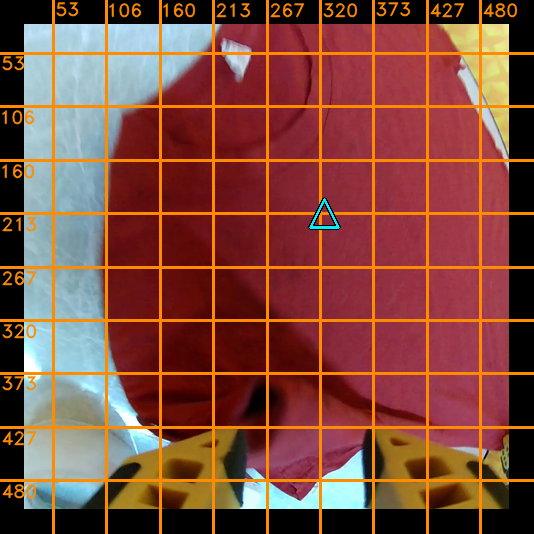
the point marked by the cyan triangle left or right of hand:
Right
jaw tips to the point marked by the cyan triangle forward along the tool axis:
15 centimetres
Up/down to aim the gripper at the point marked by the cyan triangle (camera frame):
Up
